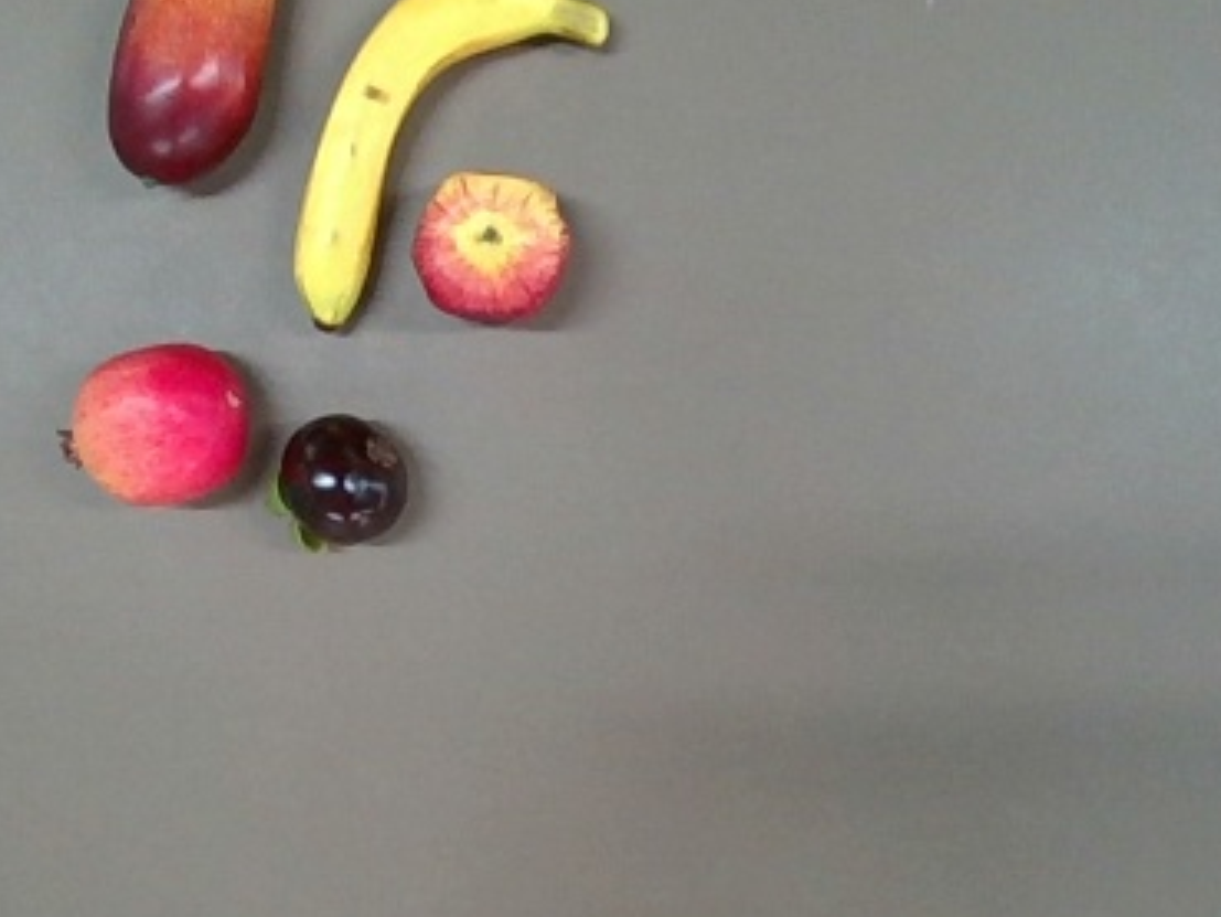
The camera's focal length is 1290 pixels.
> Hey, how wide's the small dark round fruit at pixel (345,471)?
~2.3 inches.
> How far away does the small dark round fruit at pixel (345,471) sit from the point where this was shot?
~22.9 inches.
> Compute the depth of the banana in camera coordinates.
~22.4 inches.
